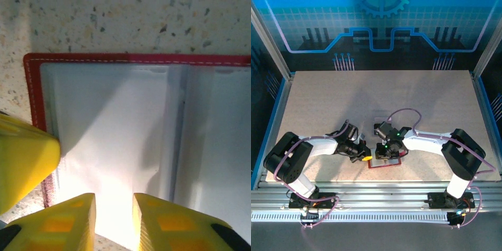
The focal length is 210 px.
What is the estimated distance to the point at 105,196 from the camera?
0.120 m

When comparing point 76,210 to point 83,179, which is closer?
point 76,210

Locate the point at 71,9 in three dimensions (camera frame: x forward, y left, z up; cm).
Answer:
(8.9, 2.4, 5.2)

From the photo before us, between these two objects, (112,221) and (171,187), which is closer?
(171,187)

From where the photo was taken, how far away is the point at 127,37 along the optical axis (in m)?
0.086

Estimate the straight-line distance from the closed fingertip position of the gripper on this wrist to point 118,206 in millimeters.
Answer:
30

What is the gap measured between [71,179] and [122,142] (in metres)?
0.045

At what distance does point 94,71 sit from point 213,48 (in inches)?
1.96

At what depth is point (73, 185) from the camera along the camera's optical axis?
125mm

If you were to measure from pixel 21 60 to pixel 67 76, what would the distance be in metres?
0.033

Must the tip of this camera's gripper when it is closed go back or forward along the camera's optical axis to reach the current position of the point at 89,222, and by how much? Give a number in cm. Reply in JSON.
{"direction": "back", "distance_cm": 2.2}

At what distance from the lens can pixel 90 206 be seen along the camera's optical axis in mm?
76

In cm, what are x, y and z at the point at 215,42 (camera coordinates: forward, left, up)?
(7.6, -3.2, 3.0)

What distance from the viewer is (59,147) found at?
0.355 feet

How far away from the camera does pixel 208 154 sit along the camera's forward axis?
0.090 m

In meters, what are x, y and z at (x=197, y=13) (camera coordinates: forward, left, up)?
(0.075, -0.026, 0.040)

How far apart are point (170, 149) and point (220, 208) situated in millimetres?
36

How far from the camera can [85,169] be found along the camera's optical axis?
0.117 metres

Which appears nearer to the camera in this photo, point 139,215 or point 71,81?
point 139,215

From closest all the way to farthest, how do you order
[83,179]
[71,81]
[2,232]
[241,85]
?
[2,232]
[241,85]
[71,81]
[83,179]

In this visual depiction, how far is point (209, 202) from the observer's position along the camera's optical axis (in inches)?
3.82

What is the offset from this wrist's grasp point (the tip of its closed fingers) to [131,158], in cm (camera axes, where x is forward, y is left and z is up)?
(1.2, -0.8, 1.9)

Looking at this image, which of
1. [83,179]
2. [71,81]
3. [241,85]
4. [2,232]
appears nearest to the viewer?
[2,232]

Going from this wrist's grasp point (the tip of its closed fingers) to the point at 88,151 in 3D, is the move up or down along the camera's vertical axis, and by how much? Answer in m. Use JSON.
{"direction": "up", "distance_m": 0.021}

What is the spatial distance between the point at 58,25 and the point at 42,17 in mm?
10

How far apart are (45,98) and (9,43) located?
0.118 ft

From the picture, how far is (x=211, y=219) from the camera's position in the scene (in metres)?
0.067
